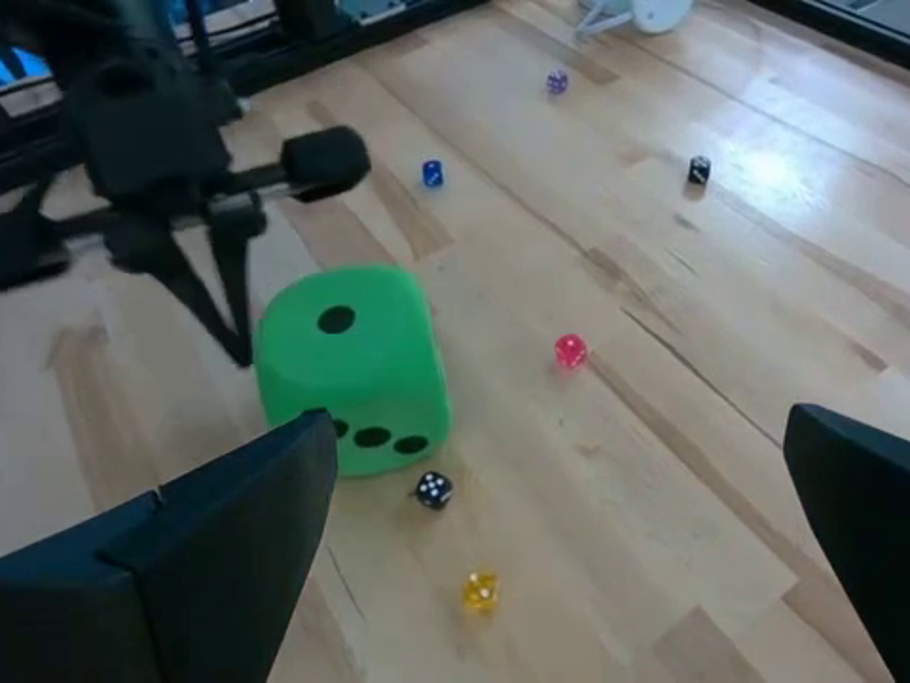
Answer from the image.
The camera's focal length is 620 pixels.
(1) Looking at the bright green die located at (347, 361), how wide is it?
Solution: 7.8 centimetres.
